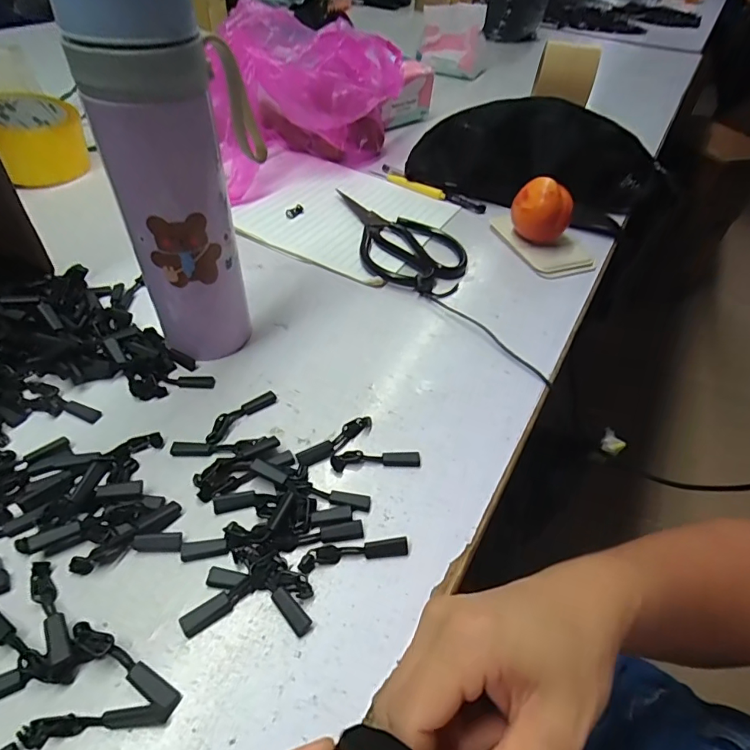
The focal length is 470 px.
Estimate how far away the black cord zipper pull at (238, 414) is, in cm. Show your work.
Edge pixels: (205, 441), (273, 392)
Real size parallel to the image plane ≈ 5.6 cm
Size in pixels = sqrt((273 - 205)^2 + (441 - 392)^2) = 84 px
Depth = focal length * real size / size in pixels = 470 * 5.6 / 84 = 31.3 cm
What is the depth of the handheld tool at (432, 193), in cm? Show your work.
Edge pixels: (381, 173), (485, 211)
Real size parallel to the image plane ≈ 12.8 cm
Size in pixels = sqrt((485 - 381)^2 + (211 - 173)^2) = 111 px
Depth = focal length * real size / size in pixels = 470 * 12.8 / 111 = 54.2 cm
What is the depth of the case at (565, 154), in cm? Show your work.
Edge pixels: (418, 140), (674, 196)
Real size parallel to the image plane ≈ 29.3 cm
Size in pixels = sqrt((674 - 418)^2 + (196 - 140)^2) = 262 px
Depth = focal length * real size / size in pixels = 470 * 29.3 / 262 = 52.6 cm
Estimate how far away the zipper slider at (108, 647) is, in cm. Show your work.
Edge pixels: (74, 626), (177, 706)
Real size parallel to the image plane ≈ 5.9 cm
Size in pixels = sqrt((177 - 74)^2 + (706 - 626)^2) = 130 px
Depth = focal length * real size / size in pixels = 470 * 5.9 / 130 = 21.3 cm
